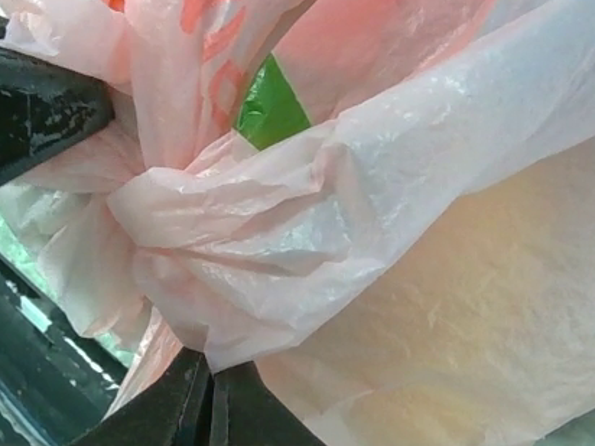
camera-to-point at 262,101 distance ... 11.5 cm
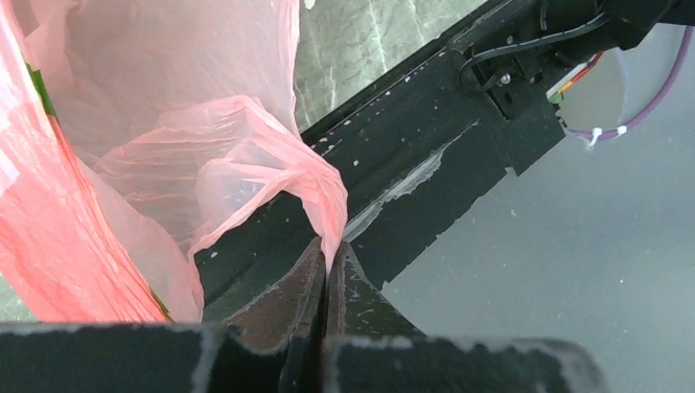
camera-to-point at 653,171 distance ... 43.9 cm
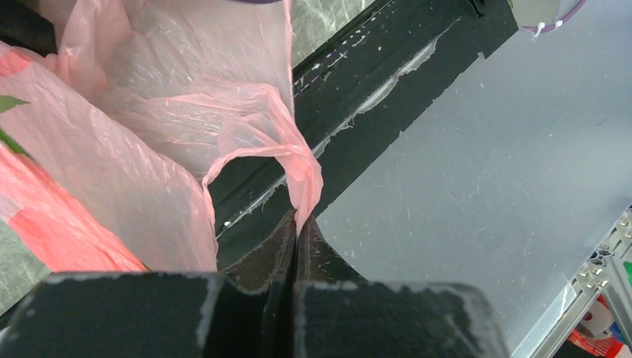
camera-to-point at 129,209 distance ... 21.2 cm
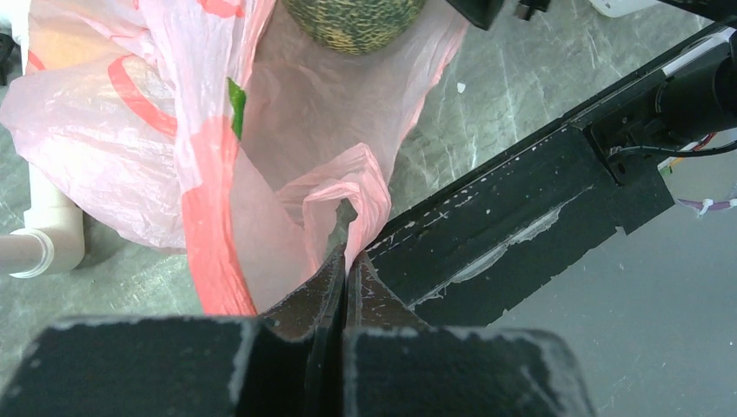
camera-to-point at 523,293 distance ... 34.4 cm
